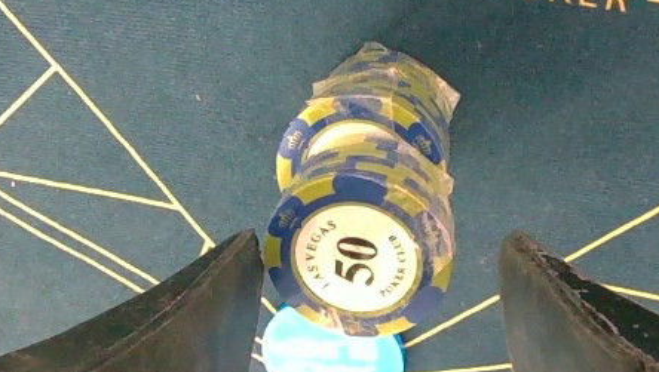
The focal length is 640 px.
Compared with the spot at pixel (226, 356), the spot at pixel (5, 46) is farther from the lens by 3.7 inches.
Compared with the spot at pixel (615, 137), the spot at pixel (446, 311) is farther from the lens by 1.4 inches.
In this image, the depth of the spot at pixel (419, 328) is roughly 8.6 inches.
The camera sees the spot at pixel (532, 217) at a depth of 7.6 inches.
